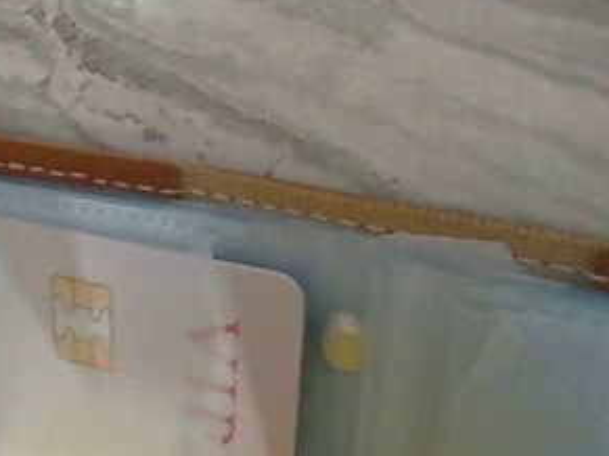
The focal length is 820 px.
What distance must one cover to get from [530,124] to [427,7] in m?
0.014

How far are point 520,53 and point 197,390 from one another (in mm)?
49

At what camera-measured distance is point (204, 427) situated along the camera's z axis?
0.093 meters

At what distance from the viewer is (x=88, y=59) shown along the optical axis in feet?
0.310

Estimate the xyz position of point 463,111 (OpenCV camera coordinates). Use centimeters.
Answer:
(1.5, -1.1, 8.0)

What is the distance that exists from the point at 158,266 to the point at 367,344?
0.081ft

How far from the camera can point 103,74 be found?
94 mm

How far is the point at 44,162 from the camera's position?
0.317 feet

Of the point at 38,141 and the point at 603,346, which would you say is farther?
the point at 38,141

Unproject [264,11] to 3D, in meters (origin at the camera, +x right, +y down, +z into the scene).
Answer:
(-0.004, -0.022, 0.085)

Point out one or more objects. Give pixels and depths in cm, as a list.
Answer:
- credit card [137,385]: 9.5 cm

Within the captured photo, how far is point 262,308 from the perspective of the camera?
0.287 ft

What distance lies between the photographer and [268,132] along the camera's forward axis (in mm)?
88

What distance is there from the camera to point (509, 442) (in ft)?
0.269

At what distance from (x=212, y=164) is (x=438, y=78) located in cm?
2.7

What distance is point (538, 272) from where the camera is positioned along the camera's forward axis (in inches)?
3.16
